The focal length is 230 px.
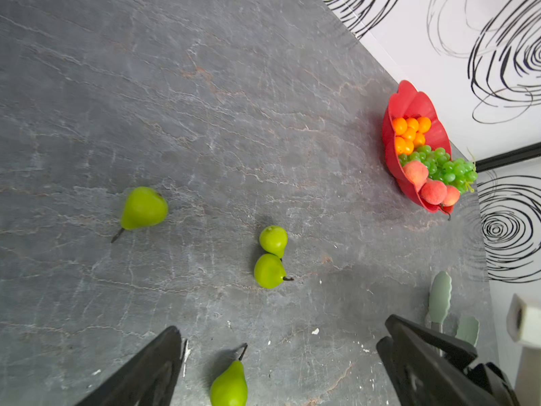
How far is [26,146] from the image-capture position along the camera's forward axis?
177 millimetres

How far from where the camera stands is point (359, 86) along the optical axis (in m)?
0.428

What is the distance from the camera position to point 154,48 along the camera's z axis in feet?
0.783

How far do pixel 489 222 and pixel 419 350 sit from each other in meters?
0.897

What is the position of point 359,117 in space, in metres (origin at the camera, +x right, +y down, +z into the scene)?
(0.166, -0.147, 0.408)

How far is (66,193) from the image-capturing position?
0.182 metres

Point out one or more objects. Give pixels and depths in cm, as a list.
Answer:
- red fruit bowl (418,105): 46.5 cm
- grey worktop (211,105): 25.8 cm

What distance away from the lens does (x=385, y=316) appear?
339 mm

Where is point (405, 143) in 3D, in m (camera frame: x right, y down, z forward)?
(0.258, -0.106, 0.415)

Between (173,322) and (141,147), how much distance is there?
0.478ft

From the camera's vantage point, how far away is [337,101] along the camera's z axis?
1.253ft

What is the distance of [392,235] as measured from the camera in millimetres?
390

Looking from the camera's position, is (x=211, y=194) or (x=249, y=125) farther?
(x=249, y=125)

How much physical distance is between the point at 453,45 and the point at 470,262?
1.596 feet

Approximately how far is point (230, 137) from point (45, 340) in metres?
0.211

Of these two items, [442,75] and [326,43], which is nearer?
[326,43]

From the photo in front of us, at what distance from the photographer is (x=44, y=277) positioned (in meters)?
0.167

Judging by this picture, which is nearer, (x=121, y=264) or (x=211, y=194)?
(x=121, y=264)
